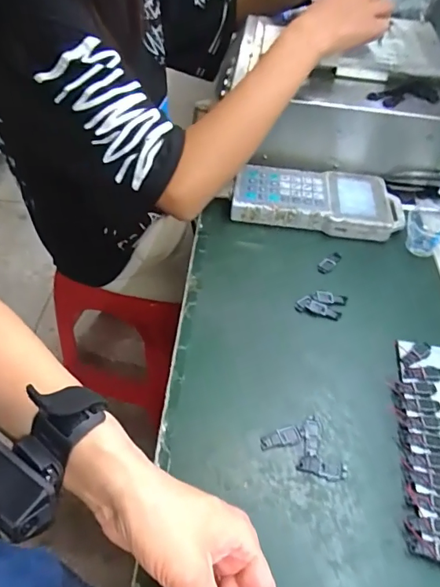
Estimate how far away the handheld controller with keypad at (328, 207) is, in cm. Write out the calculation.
Endpoints: (233, 193), (404, 212)
Physical size ≈ 23.0 cm
Size in the image = sqrt((404 - 233)^2 + (212 - 193)^2) = 172 px
Focal length ≈ 450 px
Depth = focal length * physical size / size in the image = 450 * 23.0 / 172 = 60.2 cm
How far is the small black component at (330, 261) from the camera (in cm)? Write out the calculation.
Endpoints: (319, 272), (339, 253)
Physical size ≈ 3.3 cm
Size in the image = sqrt((339 - 319)^2 + (272 - 253)^2) = 28 px
Depth = focal length * physical size / size in the image = 450 * 3.3 / 28 = 53.0 cm
